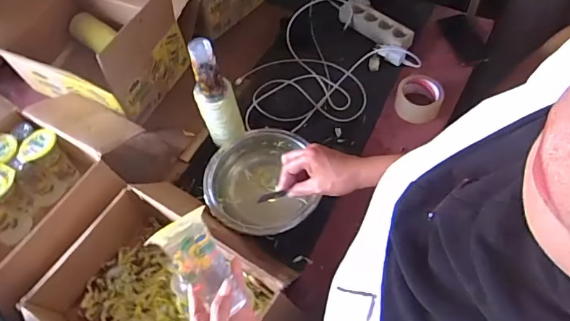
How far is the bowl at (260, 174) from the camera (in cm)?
86.1
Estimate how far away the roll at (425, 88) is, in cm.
96.5
